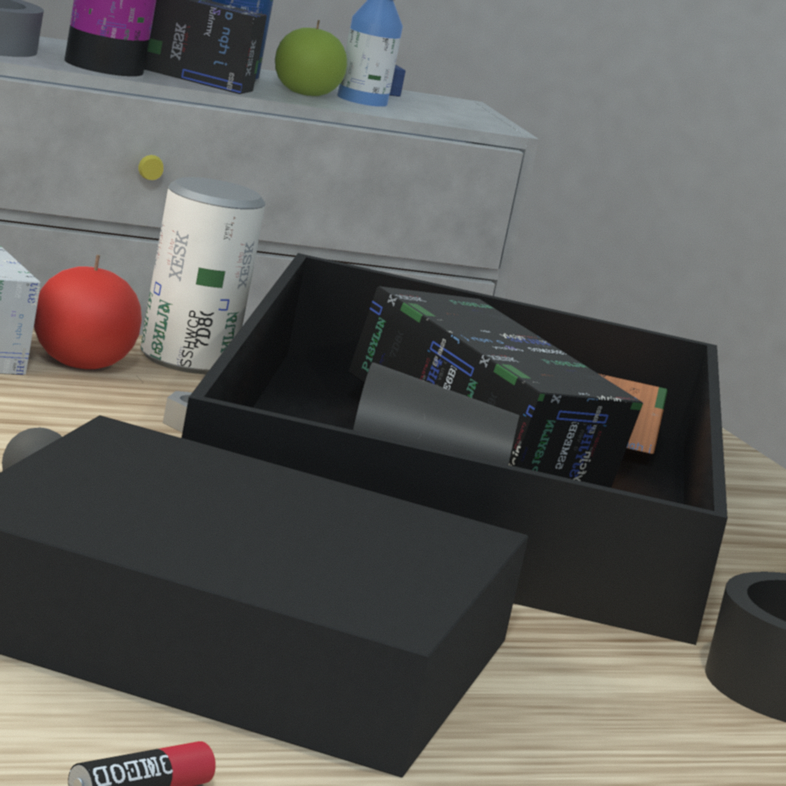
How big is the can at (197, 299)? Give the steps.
Real size: about 13.2 cm
Endpoints: (184, 371), (219, 180)
Apparent size = sqrt((219 - 184)^2 + (371 - 180)^2) = 194 px
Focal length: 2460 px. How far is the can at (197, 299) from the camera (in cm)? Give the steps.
Depth = focal length * real size / apparent size = 2460 * 13.2 / 194 = 167.4 cm
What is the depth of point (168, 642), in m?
1.126
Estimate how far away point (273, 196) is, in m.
2.738
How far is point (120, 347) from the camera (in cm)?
160.3
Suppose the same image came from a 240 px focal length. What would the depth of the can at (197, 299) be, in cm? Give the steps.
Depth = focal length * real size / apparent size = 240 * 13.2 / 194 = 16.3 cm
